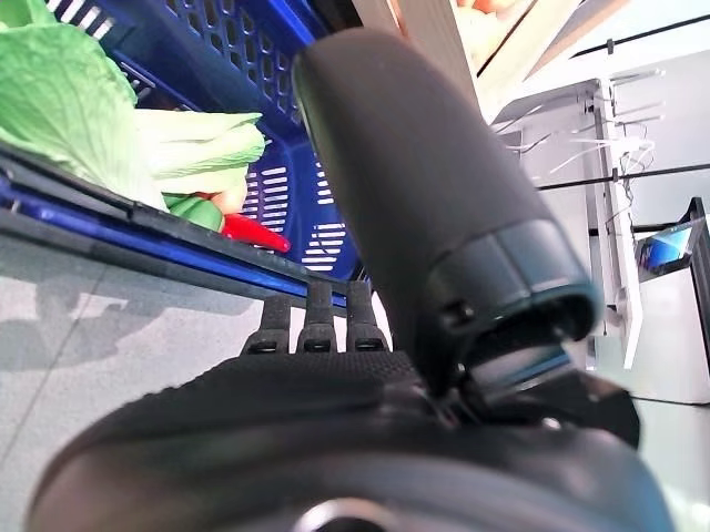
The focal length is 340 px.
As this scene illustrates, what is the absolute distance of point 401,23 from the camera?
0.36m

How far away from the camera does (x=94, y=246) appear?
209mm

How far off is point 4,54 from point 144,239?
119mm

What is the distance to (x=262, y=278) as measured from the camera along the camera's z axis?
1.019 ft

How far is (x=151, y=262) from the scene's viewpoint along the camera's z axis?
0.781 feet

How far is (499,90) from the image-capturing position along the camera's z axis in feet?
1.34

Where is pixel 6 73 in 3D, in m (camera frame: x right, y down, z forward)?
(-0.190, -0.102, 0.180)

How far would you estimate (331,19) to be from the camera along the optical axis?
390 millimetres

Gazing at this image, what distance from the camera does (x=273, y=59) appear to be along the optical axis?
406 mm

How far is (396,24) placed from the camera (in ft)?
1.18

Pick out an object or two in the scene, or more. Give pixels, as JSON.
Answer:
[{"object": "basket wall", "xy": [221, 45]}]

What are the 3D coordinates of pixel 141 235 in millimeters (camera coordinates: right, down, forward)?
(-141, -15, 225)
